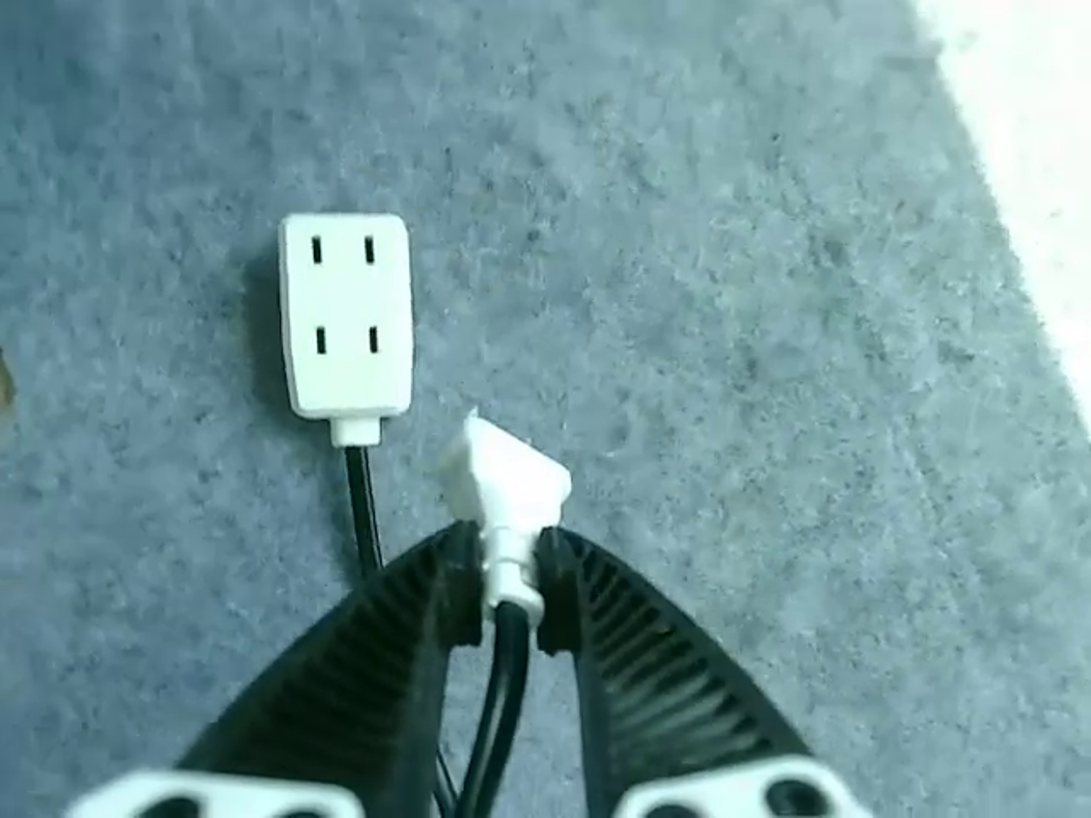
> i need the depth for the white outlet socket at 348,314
179 millimeters
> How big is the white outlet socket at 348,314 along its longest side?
48 millimeters
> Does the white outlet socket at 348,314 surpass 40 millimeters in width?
no
